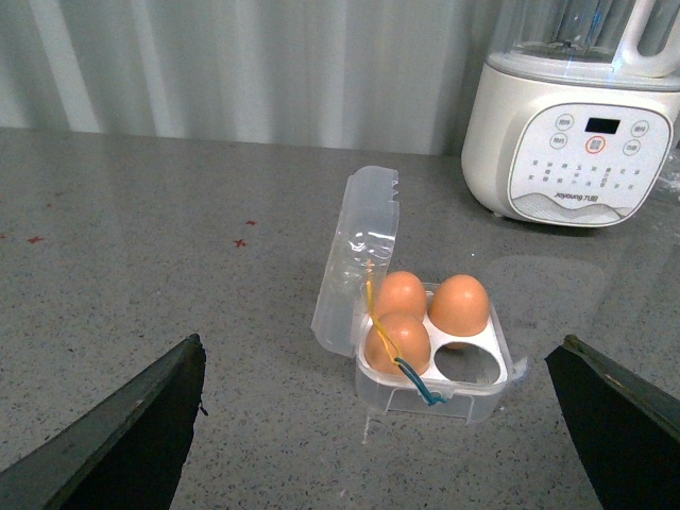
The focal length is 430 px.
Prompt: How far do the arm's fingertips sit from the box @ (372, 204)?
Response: Approximately 14.4 centimetres.

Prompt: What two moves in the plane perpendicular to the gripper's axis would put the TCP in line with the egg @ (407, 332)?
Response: 3.3 centimetres to the right; 9.8 centimetres down.

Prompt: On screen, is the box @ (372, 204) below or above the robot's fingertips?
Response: Above.

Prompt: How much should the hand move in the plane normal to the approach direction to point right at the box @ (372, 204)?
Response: 1.0 centimetres to the right; 2.1 centimetres down.

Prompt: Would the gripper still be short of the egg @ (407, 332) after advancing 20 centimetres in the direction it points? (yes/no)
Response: No.

